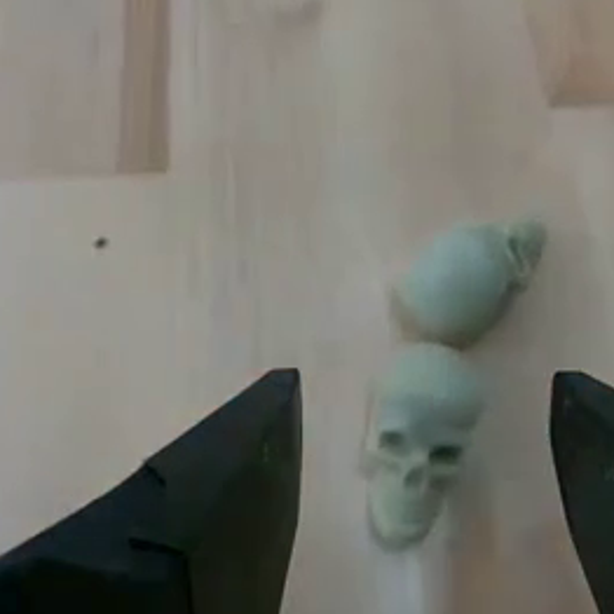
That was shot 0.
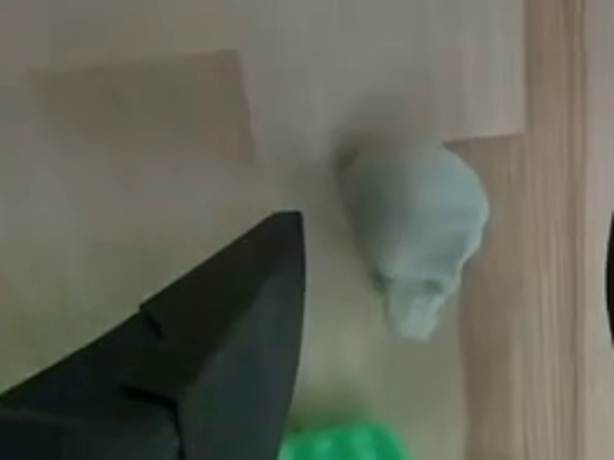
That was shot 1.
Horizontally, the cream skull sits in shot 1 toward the right.
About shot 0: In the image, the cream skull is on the right.
